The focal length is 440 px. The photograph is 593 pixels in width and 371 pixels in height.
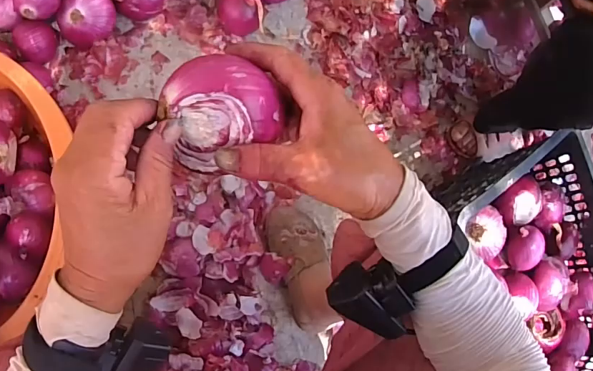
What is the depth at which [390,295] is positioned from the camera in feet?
0.960

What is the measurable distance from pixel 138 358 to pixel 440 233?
21.5 cm

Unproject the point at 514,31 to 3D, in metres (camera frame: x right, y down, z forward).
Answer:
(0.586, -0.343, 0.974)

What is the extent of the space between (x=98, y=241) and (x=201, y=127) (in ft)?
0.303

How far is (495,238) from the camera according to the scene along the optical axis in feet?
2.128

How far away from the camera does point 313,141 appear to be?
26.1 centimetres

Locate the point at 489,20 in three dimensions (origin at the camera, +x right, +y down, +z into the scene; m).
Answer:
(0.516, -0.373, 0.981)

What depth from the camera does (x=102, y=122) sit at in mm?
217

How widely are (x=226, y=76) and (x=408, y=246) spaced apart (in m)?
0.162

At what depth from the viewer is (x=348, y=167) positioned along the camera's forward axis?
0.839 ft

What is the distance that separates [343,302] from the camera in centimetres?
29.5

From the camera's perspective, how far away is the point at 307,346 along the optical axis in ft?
2.509

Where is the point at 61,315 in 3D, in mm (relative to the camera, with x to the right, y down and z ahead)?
(-132, 82, 226)

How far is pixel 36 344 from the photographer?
0.220 m

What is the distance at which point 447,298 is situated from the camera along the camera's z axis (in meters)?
0.302
